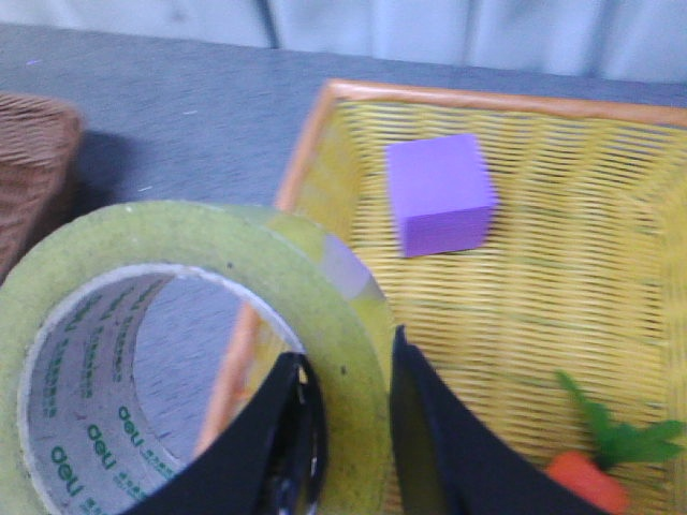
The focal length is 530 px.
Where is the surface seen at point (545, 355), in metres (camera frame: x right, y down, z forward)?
(0.137, 0.074, 0.355)

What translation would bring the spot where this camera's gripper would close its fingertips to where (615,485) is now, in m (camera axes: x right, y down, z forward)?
(0.143, 0.095, 0.165)

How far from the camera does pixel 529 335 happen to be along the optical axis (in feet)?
1.188

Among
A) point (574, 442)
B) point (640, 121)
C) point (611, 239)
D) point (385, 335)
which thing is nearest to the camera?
point (385, 335)

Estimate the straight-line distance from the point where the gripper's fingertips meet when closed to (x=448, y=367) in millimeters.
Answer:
256

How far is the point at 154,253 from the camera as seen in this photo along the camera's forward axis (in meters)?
0.102

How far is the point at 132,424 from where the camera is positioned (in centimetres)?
14.4

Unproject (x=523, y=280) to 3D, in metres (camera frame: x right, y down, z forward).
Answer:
(0.131, 0.025, 0.380)

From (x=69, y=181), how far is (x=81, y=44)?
0.749 ft

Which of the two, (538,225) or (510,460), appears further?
(538,225)

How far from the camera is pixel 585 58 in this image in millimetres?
467

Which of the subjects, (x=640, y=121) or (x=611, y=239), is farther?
(x=611, y=239)

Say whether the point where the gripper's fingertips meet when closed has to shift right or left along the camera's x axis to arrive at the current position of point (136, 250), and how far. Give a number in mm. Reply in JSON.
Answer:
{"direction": "left", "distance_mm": 42}

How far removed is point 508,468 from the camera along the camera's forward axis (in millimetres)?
70

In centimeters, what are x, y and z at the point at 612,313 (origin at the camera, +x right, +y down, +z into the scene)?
(18.5, 4.7, 36.1)

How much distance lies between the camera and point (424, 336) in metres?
0.369

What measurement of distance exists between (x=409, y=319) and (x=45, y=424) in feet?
0.928

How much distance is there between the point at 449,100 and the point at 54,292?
322 millimetres

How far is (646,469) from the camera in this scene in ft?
1.029

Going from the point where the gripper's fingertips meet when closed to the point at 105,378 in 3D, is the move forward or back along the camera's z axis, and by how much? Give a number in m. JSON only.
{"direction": "forward", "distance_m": 0.023}

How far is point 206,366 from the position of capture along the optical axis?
0.375 metres

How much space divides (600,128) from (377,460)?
13.29 inches

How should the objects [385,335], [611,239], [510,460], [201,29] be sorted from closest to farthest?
[510,460] → [385,335] → [611,239] → [201,29]

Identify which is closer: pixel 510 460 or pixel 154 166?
pixel 510 460

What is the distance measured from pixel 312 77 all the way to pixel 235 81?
7.7cm

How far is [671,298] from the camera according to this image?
0.354 m

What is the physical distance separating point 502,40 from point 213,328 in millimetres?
349
